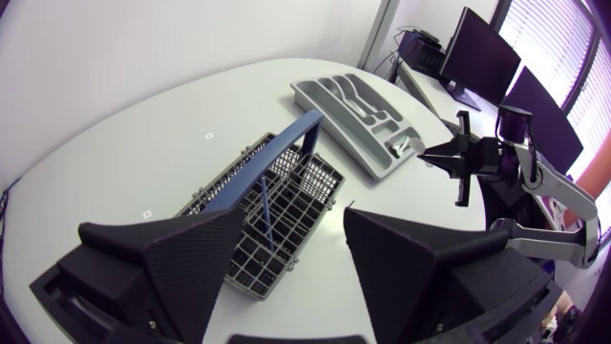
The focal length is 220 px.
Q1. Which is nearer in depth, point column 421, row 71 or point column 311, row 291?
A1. Point column 311, row 291.

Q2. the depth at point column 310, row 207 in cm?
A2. Around 28.4 cm.

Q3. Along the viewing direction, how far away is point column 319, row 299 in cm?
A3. Around 30.4 cm.

